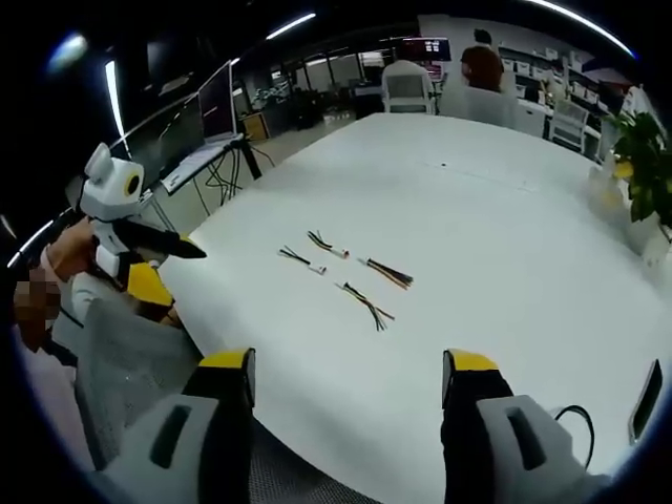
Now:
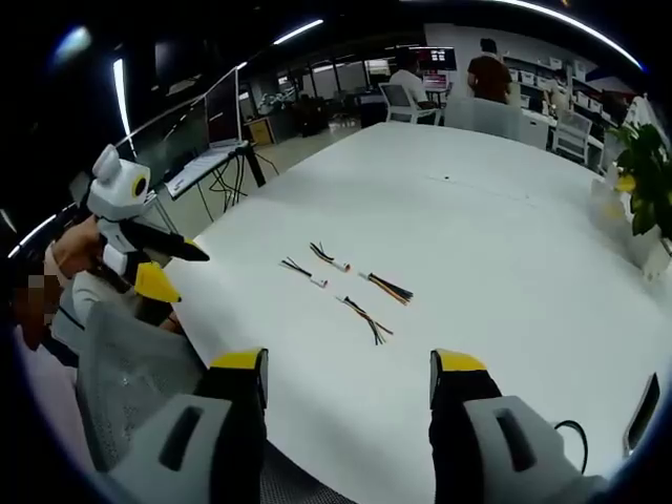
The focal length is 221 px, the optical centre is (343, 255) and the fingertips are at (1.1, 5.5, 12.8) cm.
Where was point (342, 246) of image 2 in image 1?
[340, 233]
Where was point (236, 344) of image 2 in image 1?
[232, 338]
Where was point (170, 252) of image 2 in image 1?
[166, 250]
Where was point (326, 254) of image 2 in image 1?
[324, 242]
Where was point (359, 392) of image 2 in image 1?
[360, 379]
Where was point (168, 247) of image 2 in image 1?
[163, 245]
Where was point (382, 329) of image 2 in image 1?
[383, 314]
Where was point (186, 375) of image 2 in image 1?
[185, 368]
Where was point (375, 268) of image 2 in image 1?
[374, 253]
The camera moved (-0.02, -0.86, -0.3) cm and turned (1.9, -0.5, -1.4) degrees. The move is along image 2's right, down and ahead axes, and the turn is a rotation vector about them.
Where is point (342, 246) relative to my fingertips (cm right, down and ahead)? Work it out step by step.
Match in image 1: (340, 233)
Lens distortion: small
With the camera's turn undone = (340, 233) rotated by (-1.9, 0.5, 1.4) degrees = (342, 240)
Parallax in y = 240 - 246 = -6 px, too small to triangulate
Depth by eye ~ 36.1 cm
Right of the camera = (x - centre x) * depth / focal length = (342 - 343) * 36.1 / 221 = -0.2 cm
Down from the camera = (y - centre y) * depth / focal length = (246 - 255) * 36.1 / 221 = -1.5 cm
Offset = (right, down, depth) - fingertips = (-0.2, -1.5, 36.1) - (1.1, 5.5, 12.8) = (-1.3, -7.0, 23.3) cm
Is that point where the fingertips would close? no
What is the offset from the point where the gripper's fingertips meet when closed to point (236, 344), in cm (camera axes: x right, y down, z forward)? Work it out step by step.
Match in image 1: (232, 338)
Lens distortion: too large to triangulate
Depth by eye ~ 25.8 cm
Right of the camera ~ -14.6 cm
Down from the camera ~ 12.2 cm
Offset = (right, down, depth) - fingertips = (-14.6, 12.2, 25.8) - (1.1, 5.5, 12.8) = (-15.7, 6.7, 13.0) cm
Is that point where the fingertips would close? no
